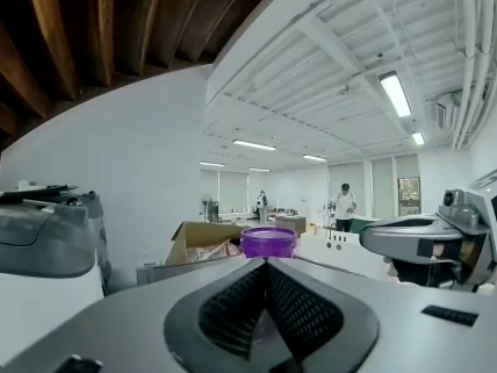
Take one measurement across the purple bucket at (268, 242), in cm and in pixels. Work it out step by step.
Actual size ≈ 15.1 cm
Edges: (240, 242), (295, 242)
Apparent size = 295 − 240 = 55 px
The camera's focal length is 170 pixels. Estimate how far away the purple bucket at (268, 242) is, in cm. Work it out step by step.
Depth = focal length × actual size / apparent size = 170 × 15.1 / 55 = 46.7 cm
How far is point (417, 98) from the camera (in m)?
2.117
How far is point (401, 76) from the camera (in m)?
1.806
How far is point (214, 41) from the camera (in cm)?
146.5
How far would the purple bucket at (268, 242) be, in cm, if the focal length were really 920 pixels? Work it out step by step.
Depth = focal length × actual size / apparent size = 920 × 15.1 / 55 = 252.6 cm
